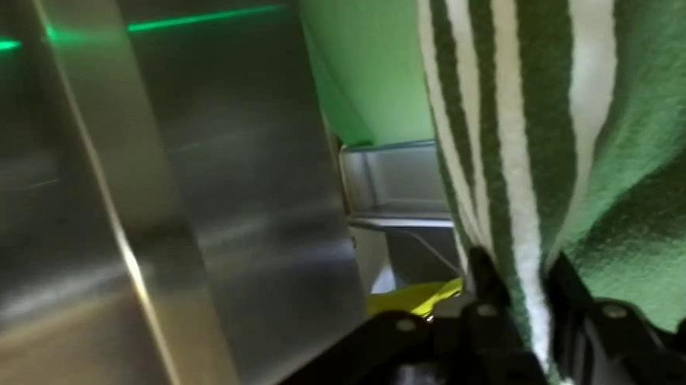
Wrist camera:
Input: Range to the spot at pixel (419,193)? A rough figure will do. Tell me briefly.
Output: About 17 in.
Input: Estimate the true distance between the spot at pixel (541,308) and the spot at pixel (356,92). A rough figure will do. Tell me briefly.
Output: Just about 13 in.
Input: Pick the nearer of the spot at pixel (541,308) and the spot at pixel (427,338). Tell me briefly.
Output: Pretty sure it's the spot at pixel (427,338).
